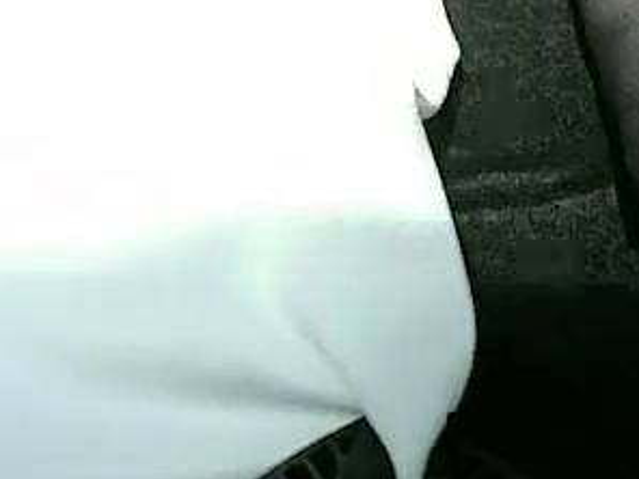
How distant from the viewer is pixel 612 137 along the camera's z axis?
18.8cm

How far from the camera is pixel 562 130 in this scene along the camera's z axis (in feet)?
0.618

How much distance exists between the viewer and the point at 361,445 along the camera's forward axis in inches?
5.09

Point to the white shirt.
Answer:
(100, 178)

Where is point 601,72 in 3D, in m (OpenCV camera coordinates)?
(0.052, -0.031, 0.180)

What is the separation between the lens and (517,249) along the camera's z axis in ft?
0.638

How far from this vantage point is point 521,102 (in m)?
0.188

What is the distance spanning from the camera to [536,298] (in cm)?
19.6

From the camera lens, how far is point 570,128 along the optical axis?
7.40 inches

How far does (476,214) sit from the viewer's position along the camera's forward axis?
194 mm

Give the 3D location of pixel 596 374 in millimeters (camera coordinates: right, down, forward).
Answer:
(57, 28, 198)
